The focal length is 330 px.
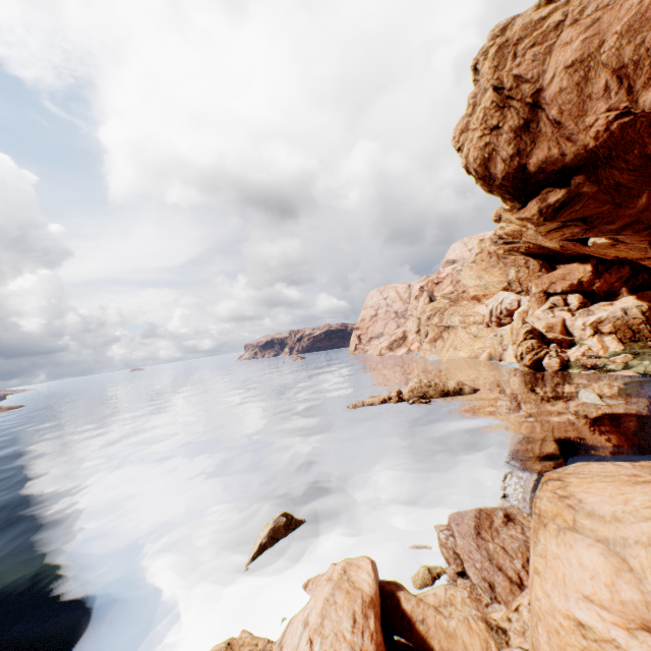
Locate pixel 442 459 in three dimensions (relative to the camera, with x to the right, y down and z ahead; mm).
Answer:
(8820, 10042, 24438)

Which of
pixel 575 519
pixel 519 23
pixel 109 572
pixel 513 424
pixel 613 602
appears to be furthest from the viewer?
pixel 519 23

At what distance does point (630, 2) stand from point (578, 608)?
31.2 meters

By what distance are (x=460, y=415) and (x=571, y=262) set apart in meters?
46.9

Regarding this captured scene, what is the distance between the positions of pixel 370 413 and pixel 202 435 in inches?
843

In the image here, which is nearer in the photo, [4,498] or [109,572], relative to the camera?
[109,572]

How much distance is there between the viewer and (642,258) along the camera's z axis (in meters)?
42.3

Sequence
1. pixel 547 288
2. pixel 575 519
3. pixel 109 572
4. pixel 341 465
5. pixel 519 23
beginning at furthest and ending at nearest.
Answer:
pixel 547 288, pixel 519 23, pixel 341 465, pixel 109 572, pixel 575 519

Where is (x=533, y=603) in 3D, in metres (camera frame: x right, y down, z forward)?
(3.16, 4.23, 4.95)

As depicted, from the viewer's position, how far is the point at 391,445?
2888cm

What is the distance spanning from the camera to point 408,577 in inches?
539

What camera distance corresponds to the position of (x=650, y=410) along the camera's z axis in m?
28.0

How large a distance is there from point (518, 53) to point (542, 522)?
33.3 metres

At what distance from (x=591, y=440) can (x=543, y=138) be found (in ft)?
75.8

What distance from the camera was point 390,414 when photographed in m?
38.4

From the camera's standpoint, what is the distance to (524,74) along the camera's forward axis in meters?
24.7

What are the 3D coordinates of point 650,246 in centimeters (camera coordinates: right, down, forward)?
(3003, -728, 3008)

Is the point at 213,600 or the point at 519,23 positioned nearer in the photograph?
the point at 213,600

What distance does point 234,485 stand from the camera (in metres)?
25.2

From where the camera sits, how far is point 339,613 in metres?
5.51

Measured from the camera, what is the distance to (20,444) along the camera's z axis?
53219mm

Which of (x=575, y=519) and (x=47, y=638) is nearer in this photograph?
(x=575, y=519)

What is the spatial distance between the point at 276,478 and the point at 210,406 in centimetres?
4099
